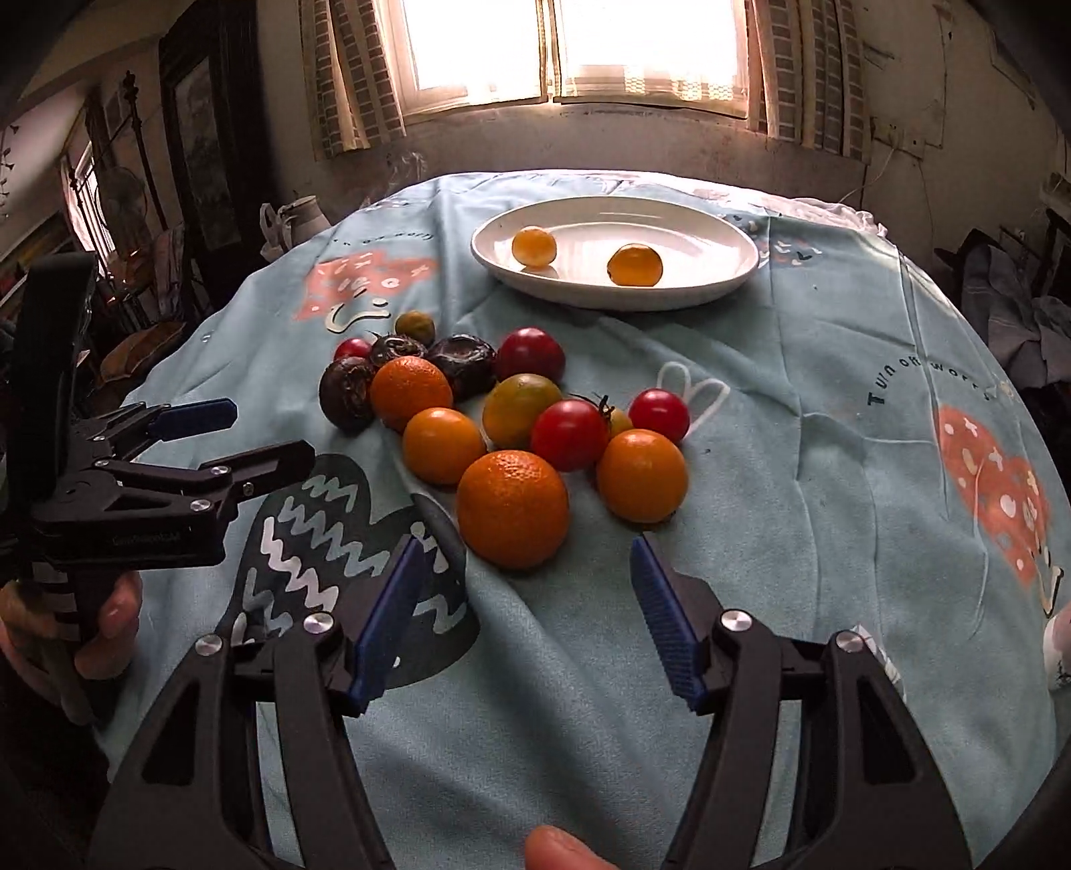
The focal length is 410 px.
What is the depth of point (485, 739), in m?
0.109
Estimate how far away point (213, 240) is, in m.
1.236
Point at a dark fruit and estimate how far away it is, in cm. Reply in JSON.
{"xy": [347, 379], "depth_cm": 21.1}
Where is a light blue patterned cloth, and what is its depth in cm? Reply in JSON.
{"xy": [827, 512], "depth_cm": 15.6}
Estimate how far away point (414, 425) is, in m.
0.186
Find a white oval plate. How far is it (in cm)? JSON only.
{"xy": [708, 257], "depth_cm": 33.2}
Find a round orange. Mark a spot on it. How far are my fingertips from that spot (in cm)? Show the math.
Where the fingertips would meet: at (533, 550), depth: about 12.9 cm
Round orange: at (511, 506), depth: about 14.3 cm
Forward = object depth - fingertip depth = 14.3 - 12.9 = 1.4 cm
Right of the fingertips: about -0.8 cm
Down from the fingertips: about -1.2 cm
Distance = sqrt(forward^2 + right^2 + down^2) = sqrt(1.4^2 + (-0.8)^2 + (-1.2)^2) = 2.0 cm
